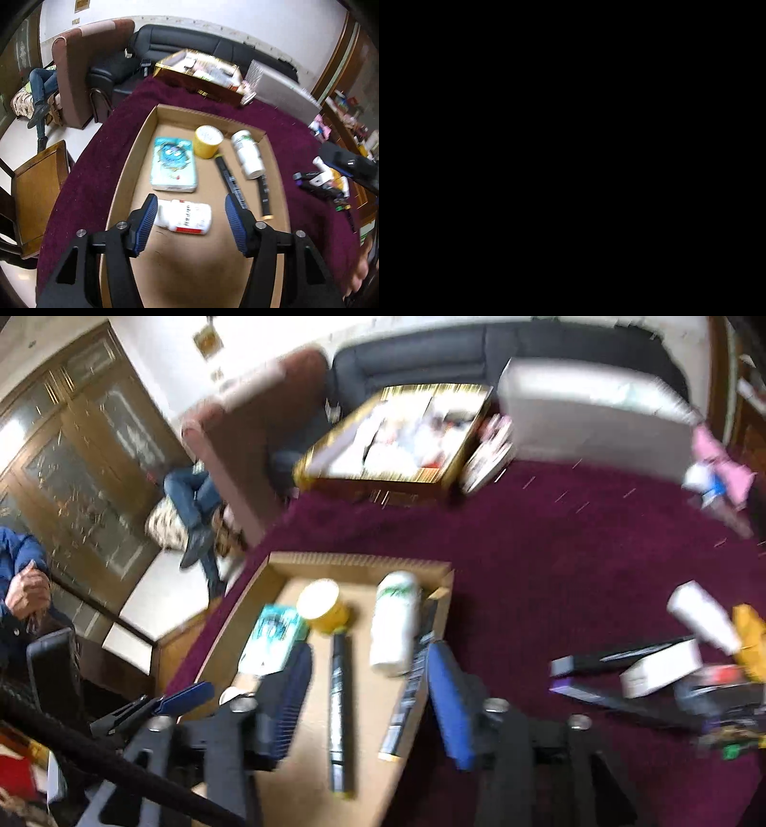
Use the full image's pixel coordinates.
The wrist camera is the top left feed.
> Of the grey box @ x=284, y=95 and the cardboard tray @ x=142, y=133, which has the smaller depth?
The cardboard tray
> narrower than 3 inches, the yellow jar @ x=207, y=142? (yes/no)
Yes
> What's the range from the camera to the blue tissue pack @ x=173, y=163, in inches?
7.0 inches
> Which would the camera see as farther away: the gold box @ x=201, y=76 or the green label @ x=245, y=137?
The gold box
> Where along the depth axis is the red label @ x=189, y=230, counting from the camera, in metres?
0.134 metres
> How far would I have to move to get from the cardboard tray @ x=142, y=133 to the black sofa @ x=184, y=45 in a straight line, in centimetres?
133.4 centimetres
